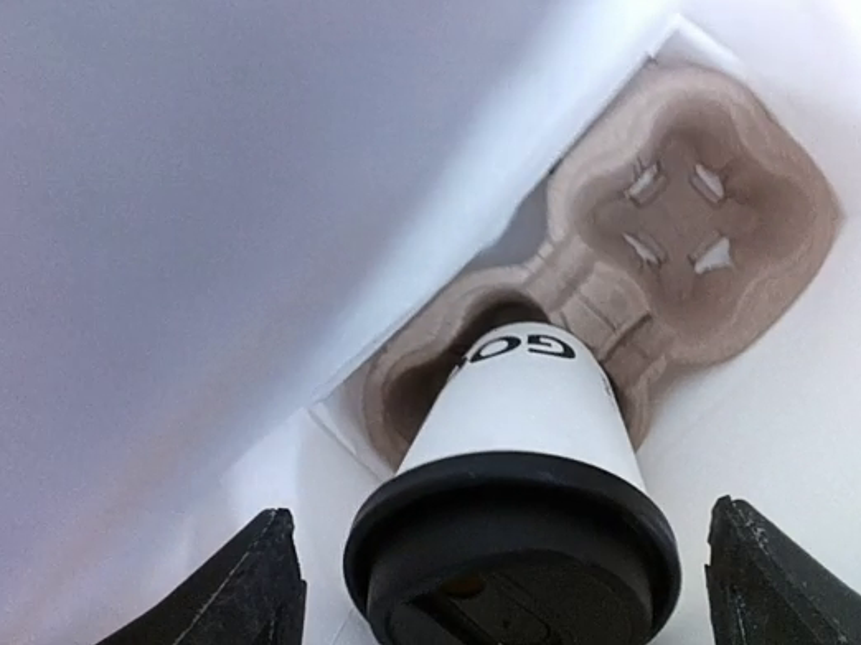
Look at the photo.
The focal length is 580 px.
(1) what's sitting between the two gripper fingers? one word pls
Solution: Cup
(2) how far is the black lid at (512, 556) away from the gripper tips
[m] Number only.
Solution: 0.004
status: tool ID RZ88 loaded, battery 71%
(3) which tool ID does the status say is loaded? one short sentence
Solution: The loaded tool ID is RZ88.
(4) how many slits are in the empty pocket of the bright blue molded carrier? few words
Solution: Four, but it's brownish, not blue
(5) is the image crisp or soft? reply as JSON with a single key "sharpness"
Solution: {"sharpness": "soft"}
